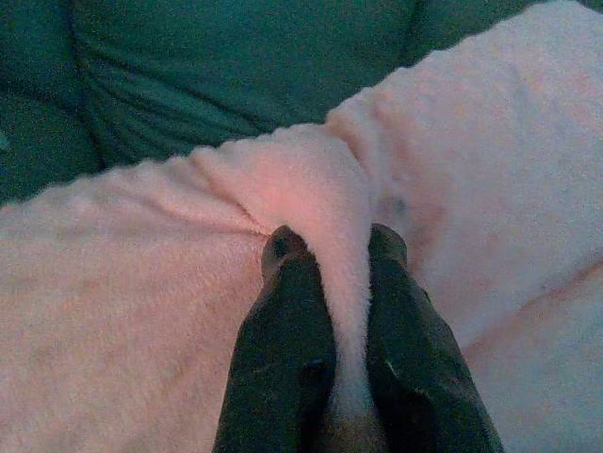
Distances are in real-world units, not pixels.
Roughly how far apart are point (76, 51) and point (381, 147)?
0.499 m

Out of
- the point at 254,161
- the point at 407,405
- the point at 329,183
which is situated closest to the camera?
the point at 407,405

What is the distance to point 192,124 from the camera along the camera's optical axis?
50.3cm

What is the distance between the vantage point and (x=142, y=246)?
0.109 metres

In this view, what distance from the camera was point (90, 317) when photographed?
0.332ft

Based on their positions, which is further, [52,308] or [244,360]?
[52,308]

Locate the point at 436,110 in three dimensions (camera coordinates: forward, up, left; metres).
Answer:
(0.129, 0.039, -0.044)

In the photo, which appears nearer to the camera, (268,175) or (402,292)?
(402,292)

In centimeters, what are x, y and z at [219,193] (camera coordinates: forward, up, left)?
(11.6, 1.0, 2.6)

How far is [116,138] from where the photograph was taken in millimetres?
496

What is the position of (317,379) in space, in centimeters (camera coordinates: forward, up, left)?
(5.9, -2.4, -0.2)

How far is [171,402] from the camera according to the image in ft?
0.282

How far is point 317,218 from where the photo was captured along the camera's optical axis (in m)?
0.079

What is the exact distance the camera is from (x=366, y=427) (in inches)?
2.38

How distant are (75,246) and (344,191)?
80 millimetres

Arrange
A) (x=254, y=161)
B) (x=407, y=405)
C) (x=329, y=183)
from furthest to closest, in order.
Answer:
(x=254, y=161), (x=329, y=183), (x=407, y=405)

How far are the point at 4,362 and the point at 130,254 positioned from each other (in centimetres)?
4.0

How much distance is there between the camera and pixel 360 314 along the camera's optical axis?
6.4cm

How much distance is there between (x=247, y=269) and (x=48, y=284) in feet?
0.184

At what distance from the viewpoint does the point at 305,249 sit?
7.8 centimetres

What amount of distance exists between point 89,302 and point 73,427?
0.099 feet

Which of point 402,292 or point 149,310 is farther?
point 149,310

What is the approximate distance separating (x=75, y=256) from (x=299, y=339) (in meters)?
0.081
